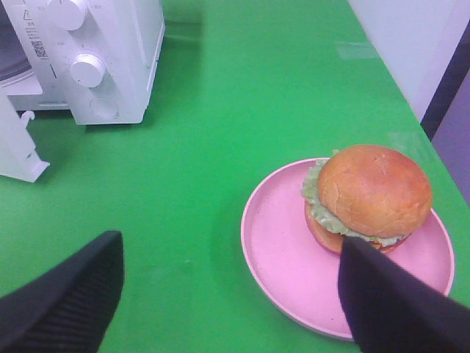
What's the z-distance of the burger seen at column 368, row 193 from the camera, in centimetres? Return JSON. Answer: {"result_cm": 32.2}
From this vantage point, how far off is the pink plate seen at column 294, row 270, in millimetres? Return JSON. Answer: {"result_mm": 366}
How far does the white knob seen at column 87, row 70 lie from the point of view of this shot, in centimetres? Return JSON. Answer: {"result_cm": 42.8}
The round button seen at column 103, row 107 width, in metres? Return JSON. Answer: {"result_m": 0.035}
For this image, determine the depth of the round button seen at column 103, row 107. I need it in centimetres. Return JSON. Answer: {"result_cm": 48.6}
